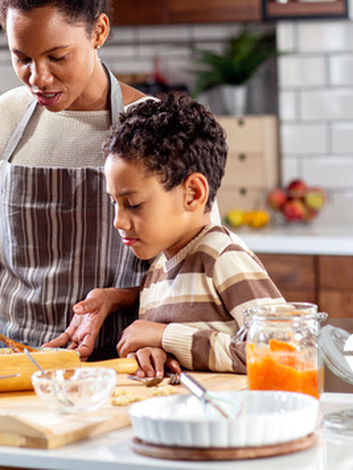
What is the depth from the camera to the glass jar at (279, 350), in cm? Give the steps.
Edge pixels: (284, 302), (284, 391)
Physical size across the line of sight ≈ 13.3 cm
Size in pixels = 391 - 302 = 89 px
Focal length ≈ 1330 px
Depth = focal length · physical size / size in pixels = 1330 · 13.3 / 89 = 198.8 cm
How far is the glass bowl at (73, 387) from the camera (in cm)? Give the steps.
Edge pixels: (33, 389), (116, 382)
Physical size across the line of sight ≈ 12.1 cm
Size in pixels = √((116 - 33)² + (389 - 382)²) = 83 px
Depth = focal length · physical size / size in pixels = 1330 · 12.1 / 83 = 193.9 cm
